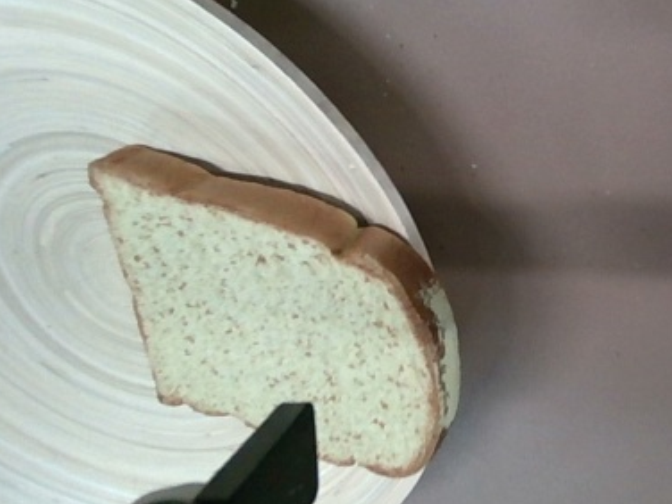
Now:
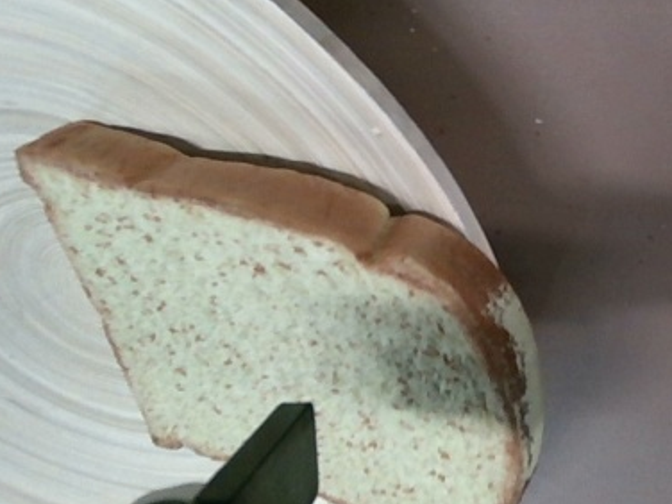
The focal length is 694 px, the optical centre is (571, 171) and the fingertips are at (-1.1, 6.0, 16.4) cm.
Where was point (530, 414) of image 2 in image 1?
[447, 373]
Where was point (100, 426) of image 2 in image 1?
[113, 389]
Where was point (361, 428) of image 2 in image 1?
[325, 384]
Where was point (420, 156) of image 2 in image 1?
[381, 186]
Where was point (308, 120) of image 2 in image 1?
[305, 156]
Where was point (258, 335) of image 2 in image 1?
[254, 309]
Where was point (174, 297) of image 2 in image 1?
[193, 279]
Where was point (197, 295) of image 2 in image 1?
[211, 278]
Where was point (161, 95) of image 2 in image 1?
[199, 130]
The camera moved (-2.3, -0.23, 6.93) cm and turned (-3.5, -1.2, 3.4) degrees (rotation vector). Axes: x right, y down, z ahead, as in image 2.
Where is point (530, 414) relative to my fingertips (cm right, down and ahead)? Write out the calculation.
Match in image 1: (447, 373)
Lens distortion: small
Without the rotation = (447, 373) rotated by (3.5, 1.2, -3.4) degrees = (474, 334)
Shift in y = 334 - 414 = -80 px
Pixels from centre = 334 - 171 = 163 px
Depth = (focal length × move down - pixels from centre × move ahead) / shift = (694 × (-0.23) - 163 × 6.93) / (-80) = (-159.62 - 1129.59) / (-80) = -1289.21 / (-80) = 16.1 cm
Right of the camera = (x - centre x) × depth / focal length = (530 - 571) × 16.1 / 694 = -1.0 cm
Down from the camera = (y - centre y) × depth / focal length = (414 - 171) × 16.1 / 694 = 5.6 cm
Offset = (right, down, depth) - fingertips = (-1.0, 5.6, 16.1) - (-1.1, 6.0, 16.4) = (0.1, -0.4, -0.3) cm
Would closing now pinch that exact spot? yes
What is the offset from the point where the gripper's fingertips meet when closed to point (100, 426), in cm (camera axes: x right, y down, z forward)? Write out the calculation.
Match in image 1: (113, 389)
Lens distortion: small
Without the rotation = (113, 389) rotated by (3.5, 1.2, -3.4) degrees = (154, 366)
Shift in y = 366 - 426 = -60 px
Pixels from centre = 366 - 171 = 195 px
Depth = (focal length × move down - pixels from centre × move ahead) / shift = (694 × (-0.23) - 195 × 6.93) / (-60) = (-159.62 - 1351.35) / (-60) = -1510.97 / (-60) = 25.2 cm
Right of the camera ≈ -17.3 cm
Down from the camera ≈ 9.4 cm
Offset = (right, down, depth) - fingertips = (-17.3, 9.4, 25.2) - (-1.1, 6.0, 16.4) = (-16.2, 3.4, 8.8) cm
Would closing now pinch that exact spot? no
